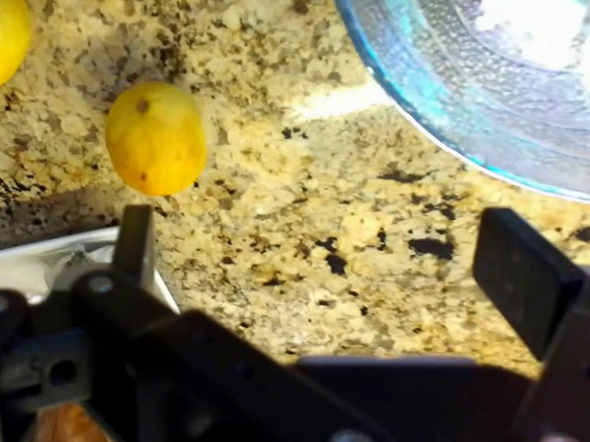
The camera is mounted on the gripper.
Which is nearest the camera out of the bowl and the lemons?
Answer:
bowl
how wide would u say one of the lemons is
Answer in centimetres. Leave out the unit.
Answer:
5.6
